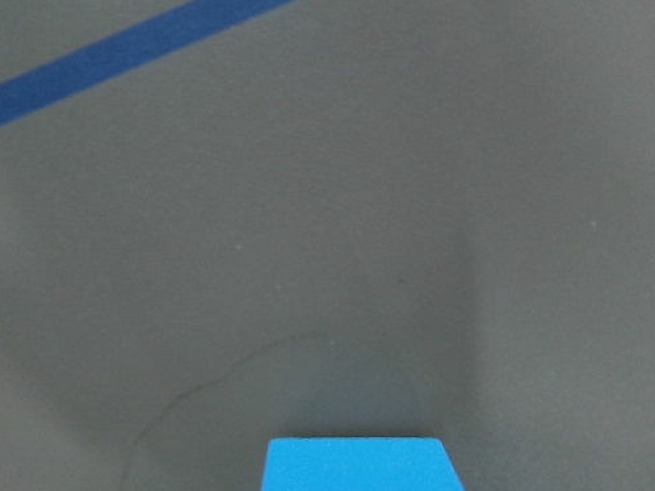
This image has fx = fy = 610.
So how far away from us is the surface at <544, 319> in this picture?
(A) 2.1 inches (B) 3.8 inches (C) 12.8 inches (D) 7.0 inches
D
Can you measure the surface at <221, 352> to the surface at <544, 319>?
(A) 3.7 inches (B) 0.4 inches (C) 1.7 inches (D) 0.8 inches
A
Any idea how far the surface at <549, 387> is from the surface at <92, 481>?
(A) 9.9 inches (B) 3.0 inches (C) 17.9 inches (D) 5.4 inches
D
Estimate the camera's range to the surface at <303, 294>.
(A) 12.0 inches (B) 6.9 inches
B
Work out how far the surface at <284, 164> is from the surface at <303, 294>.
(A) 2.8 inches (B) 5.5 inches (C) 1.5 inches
C
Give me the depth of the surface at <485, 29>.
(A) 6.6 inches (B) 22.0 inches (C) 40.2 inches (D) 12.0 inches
A
